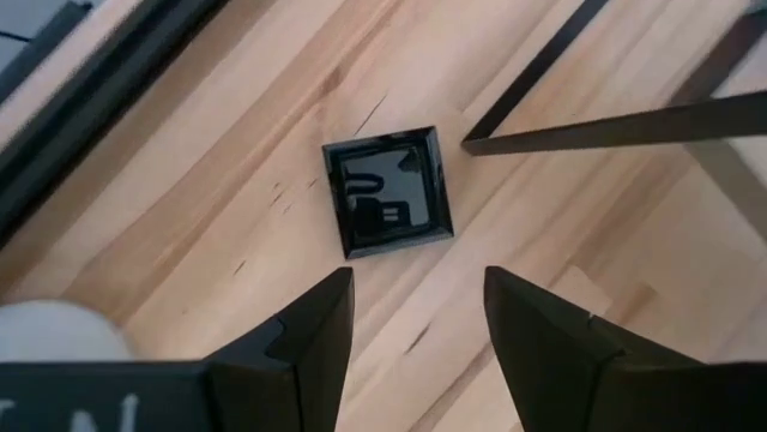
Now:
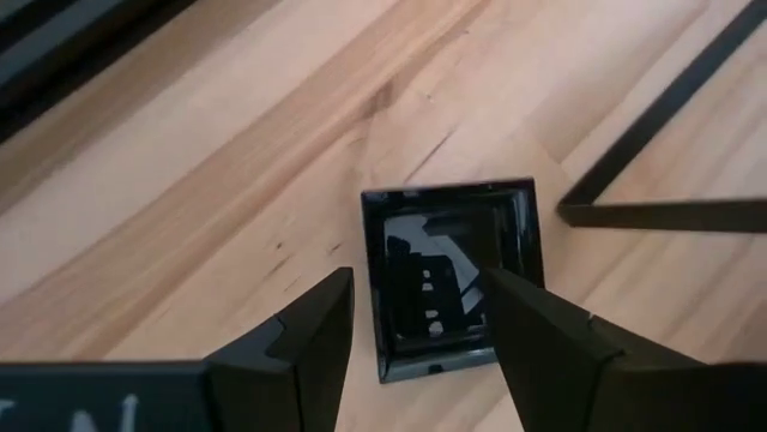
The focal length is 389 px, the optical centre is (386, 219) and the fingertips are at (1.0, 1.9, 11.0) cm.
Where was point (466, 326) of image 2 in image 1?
[399, 226]
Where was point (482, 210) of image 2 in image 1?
[406, 149]
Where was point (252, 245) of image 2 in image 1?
[258, 187]
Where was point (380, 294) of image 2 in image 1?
[342, 212]
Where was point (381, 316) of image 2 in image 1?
[344, 225]
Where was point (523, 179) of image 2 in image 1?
[428, 127]
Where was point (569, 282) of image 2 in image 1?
[471, 196]
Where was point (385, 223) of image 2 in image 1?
[342, 165]
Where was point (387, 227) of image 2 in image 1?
[343, 167]
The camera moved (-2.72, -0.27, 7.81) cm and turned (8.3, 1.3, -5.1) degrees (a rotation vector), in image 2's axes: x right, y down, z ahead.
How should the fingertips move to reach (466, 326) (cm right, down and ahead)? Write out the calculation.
In image 1: (399, 226)
Lens distortion: small
With the camera's turn undone = (399, 226) rotated by (-8.3, -1.3, 5.1) degrees = (387, 284)
Parallax in x = 387 - 466 = -79 px
Pixels from centre = 387 - 386 = 1 px
Depth = (focal length * move right - pixels from centre * move ahead) / parallax = (389 * (-2.72) - 1 * 7.81) / (-79) = (-1058.08 - 7.81) / (-79) = -1065.89 / (-79) = 13.5 cm
Right of the camera = (x - centre x) * depth / focal length = (466 - 386) * 13.5 / 389 = 2.8 cm
Down from the camera = (y - centre y) * depth / focal length = (326 - 219) * 13.5 / 389 = 3.7 cm
Offset = (right, down, depth) - fingertips = (2.8, 3.7, 13.5) - (1.0, 1.9, 11.0) = (1.8, 1.8, 2.5) cm
Would closing now pinch that exact spot? no
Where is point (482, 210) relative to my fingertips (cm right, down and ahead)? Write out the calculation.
In image 1: (406, 149)
Lens distortion: small
With the camera's turn undone = (406, 149) rotated by (-8.3, -1.3, 5.1) degrees = (400, 208)
Parallax in x = 400 - 482 = -82 px
Pixels from centre = 400 - 386 = 14 px
Depth = (focal length * move right - pixels from centre * move ahead) / parallax = (389 * (-2.72) - 14 * 7.81) / (-82) = (-1058.08 - 109.34) / (-82) = -1167.42 / (-82) = 14.2 cm
Right of the camera = (x - centre x) * depth / focal length = (482 - 386) * 14.2 / 389 = 3.5 cm
Down from the camera = (y - centre y) * depth / focal length = (210 - 219) * 14.2 / 389 = -0.3 cm
Offset = (right, down, depth) - fingertips = (3.5, -0.3, 14.2) - (1.0, 1.9, 11.0) = (2.5, -2.2, 3.2) cm
Would closing now pinch that exact spot? no
